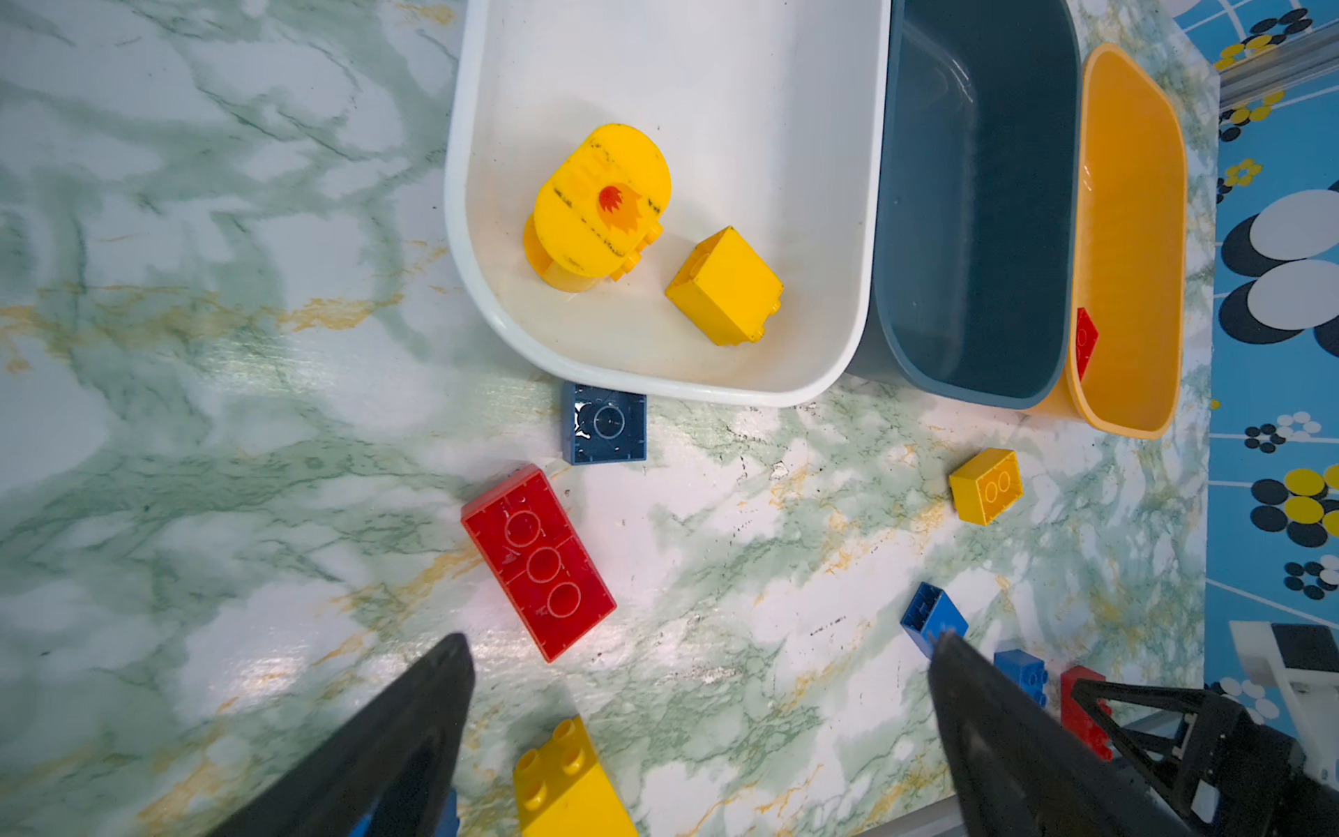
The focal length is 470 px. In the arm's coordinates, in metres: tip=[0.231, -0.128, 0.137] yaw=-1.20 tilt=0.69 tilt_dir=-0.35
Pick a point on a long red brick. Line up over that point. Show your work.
Long red brick: pixel (538, 562)
Spot straight below the gripper: (564, 536)
Gap right in the image ≈ -0.010 m
Gap up in the image ≈ -0.009 m
Image right, in the arm's axes = (cos(yaw), sin(yaw)) = (cos(-1.20), sin(-1.20)) = (0.362, -0.932)
Image up, in the arm's axes = (-sin(yaw), cos(yaw)) = (0.932, 0.362)
Move = gap right × image right + gap up × image up = -0.010 × (0.362, -0.932) + (-0.009) × (0.932, 0.362) = (-0.012, 0.006) m
Target = tip + move = (0.231, -0.128) + (-0.012, 0.006) = (0.219, -0.122) m
Length of the move = √((-0.012)² + 0.006²) = 0.013 m
Lined up before moving (within 0.02 m)? 0.013 < 0.02, so yes
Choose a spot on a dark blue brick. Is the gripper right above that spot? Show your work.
Dark blue brick: pixel (604, 432)
Spot straight below the gripper: (564, 536)
Gap right in the image ≈ 0.019 m
Gap up in the image ≈ 0.038 m
Image right, in the arm's axes = (cos(yaw), sin(yaw)) = (cos(-1.20), sin(-1.20)) = (0.362, -0.932)
Image up, in the arm's axes = (-sin(yaw), cos(yaw)) = (0.932, 0.362)
Move = gap right × image right + gap up × image up = 0.019 × (0.362, -0.932) + 0.038 × (0.932, 0.362) = (0.042, -0.004) m
Target = tip + move = (0.231, -0.128) + (0.042, -0.004) = (0.273, -0.132) m
Length of the move = √(0.042² + (-0.004)²) = 0.042 m
Lined up (within 0.02 m)? 0.042 ≥ 0.02, so no
